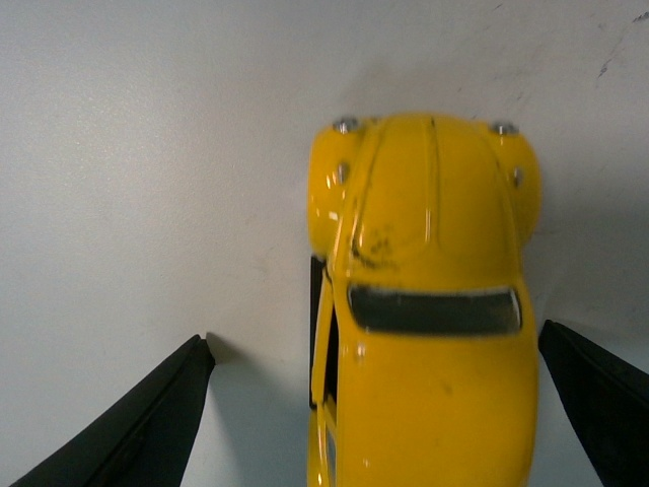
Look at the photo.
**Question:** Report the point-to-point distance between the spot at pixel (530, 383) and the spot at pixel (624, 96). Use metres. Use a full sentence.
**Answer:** The distance separating the spot at pixel (530, 383) and the spot at pixel (624, 96) is roughly 0.075 metres.

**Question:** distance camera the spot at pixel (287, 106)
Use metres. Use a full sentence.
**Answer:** The z-distance from the camera to the spot at pixel (287, 106) is 0.093 metres.

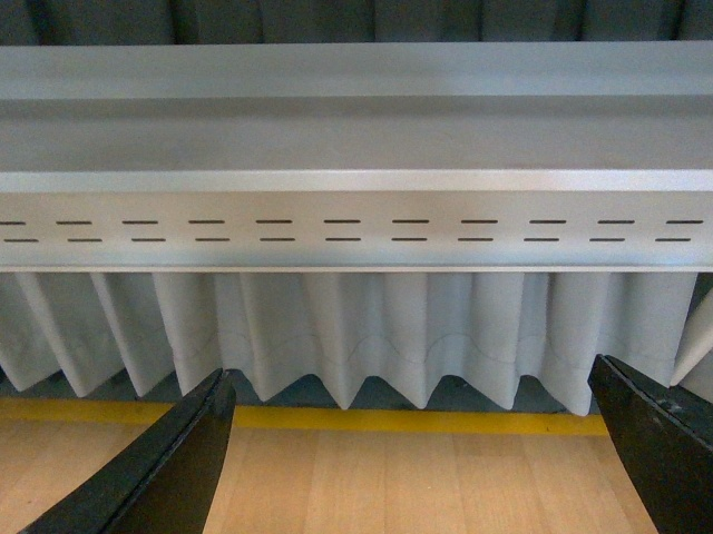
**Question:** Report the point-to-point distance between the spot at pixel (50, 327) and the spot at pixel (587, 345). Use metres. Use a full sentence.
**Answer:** The distance separating the spot at pixel (50, 327) and the spot at pixel (587, 345) is roughly 0.902 metres.

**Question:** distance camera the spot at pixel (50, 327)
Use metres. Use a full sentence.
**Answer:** The z-distance from the camera to the spot at pixel (50, 327) is 0.754 metres.

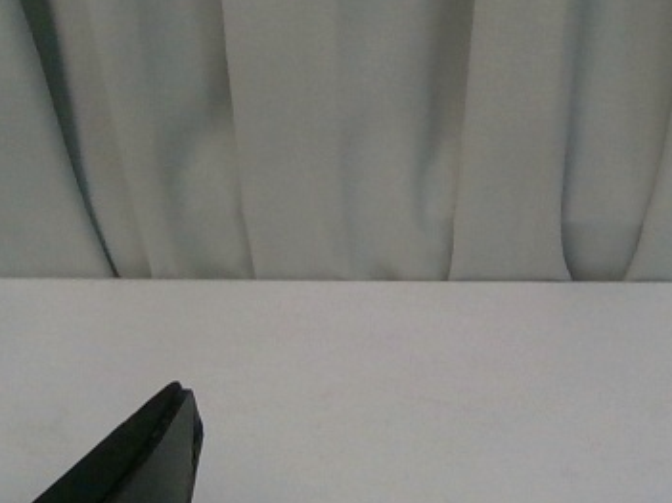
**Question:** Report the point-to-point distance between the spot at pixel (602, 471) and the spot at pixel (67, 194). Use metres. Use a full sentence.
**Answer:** The distance separating the spot at pixel (602, 471) and the spot at pixel (67, 194) is roughly 0.382 metres.

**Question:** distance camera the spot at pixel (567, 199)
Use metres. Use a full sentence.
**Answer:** The z-distance from the camera to the spot at pixel (567, 199) is 0.493 metres.

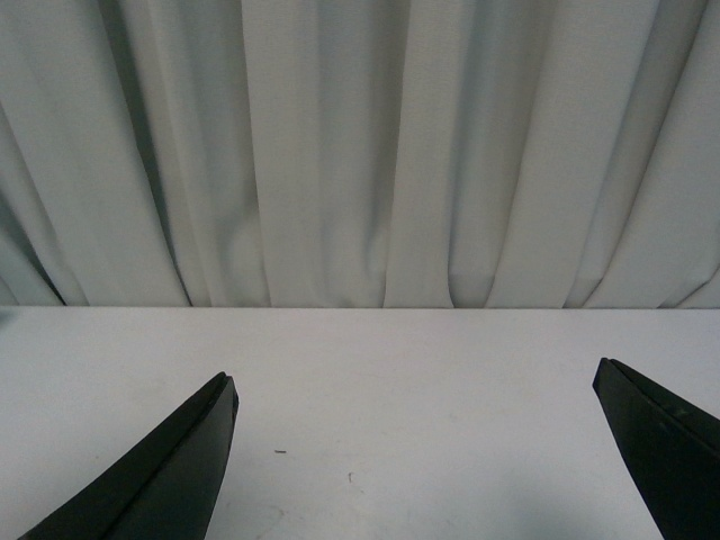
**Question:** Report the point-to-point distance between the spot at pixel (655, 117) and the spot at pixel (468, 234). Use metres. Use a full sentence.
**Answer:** The distance separating the spot at pixel (655, 117) and the spot at pixel (468, 234) is roughly 0.207 metres.

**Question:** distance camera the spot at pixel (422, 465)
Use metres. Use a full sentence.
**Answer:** The z-distance from the camera to the spot at pixel (422, 465) is 0.378 metres.

